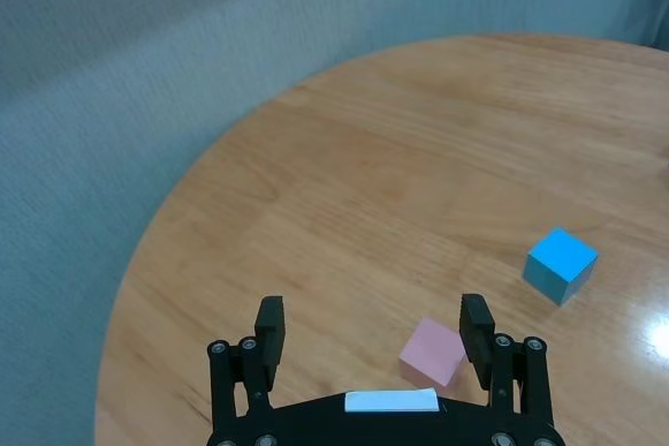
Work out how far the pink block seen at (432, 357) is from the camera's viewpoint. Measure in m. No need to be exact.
0.25 m
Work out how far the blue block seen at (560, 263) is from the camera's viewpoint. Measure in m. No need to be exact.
0.28 m
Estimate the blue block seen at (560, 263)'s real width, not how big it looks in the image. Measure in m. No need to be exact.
0.04 m
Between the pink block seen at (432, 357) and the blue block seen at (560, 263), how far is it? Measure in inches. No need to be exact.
4 in
